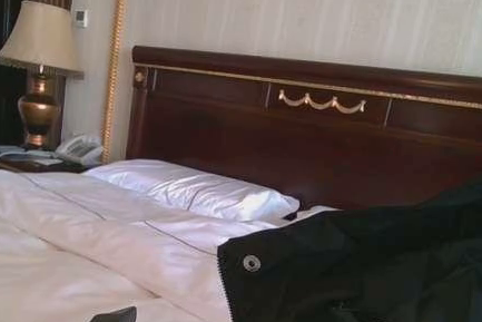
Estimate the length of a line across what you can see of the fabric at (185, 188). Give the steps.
Real size ≈ 80.6 cm
Opposite edges: (99, 167), (289, 214)
Size in pixels = √((289 − 99)² + (214 − 167)²) = 196 px
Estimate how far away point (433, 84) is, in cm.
147.5
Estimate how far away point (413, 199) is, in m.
1.59
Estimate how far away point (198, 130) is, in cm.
203.0
